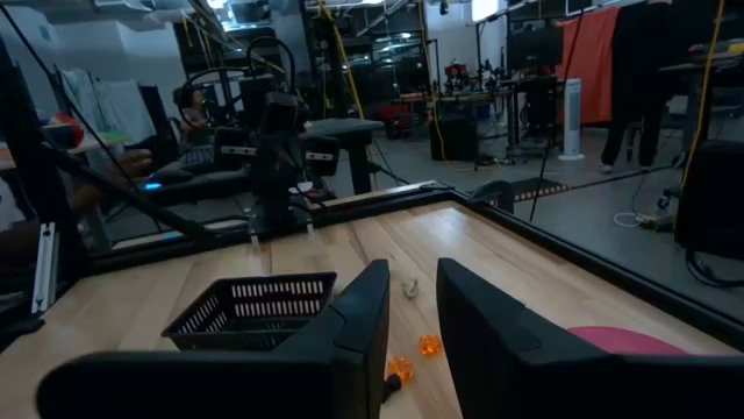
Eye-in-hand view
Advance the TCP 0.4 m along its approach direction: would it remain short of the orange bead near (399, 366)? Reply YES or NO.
NO
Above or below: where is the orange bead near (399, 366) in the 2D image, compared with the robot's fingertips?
Below
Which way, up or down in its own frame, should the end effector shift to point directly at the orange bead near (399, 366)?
Down
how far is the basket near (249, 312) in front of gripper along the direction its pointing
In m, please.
Approx. 0.289 m
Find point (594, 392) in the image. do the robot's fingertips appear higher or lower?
Higher
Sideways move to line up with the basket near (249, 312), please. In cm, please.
Left by 16.6 cm
